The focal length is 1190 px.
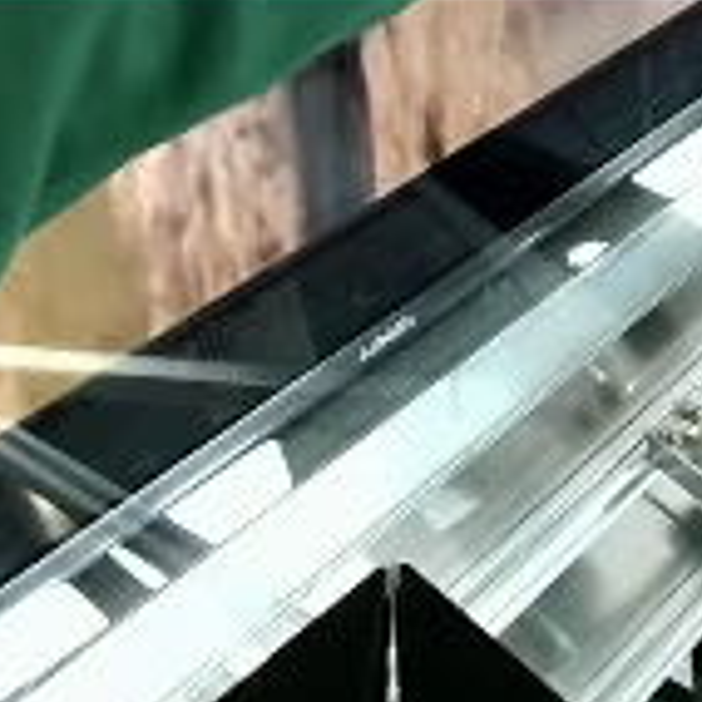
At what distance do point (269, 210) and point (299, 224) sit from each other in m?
0.014

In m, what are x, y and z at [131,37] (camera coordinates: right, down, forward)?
(-0.057, -0.082, 0.317)

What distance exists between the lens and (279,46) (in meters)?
0.355

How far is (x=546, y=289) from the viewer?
48.0cm

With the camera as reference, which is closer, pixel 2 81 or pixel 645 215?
pixel 2 81

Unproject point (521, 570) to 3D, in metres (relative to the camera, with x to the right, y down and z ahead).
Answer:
(0.071, 0.092, 0.491)

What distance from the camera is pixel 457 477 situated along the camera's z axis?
46.2cm

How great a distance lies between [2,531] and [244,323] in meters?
0.099

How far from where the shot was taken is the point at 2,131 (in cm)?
29.5

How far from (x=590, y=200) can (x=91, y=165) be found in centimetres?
24.0

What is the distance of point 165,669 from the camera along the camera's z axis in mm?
381

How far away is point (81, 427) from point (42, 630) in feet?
0.211

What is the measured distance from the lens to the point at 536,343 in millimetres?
477

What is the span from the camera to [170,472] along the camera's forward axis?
0.378 meters

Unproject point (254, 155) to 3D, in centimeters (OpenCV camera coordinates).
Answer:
(-2.9, -5.9, 36.8)

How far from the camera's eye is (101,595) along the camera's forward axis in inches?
14.52

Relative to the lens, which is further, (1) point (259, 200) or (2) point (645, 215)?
(2) point (645, 215)

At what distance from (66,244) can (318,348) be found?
109 millimetres

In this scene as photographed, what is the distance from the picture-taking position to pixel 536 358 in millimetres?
479

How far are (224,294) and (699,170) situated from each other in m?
0.265
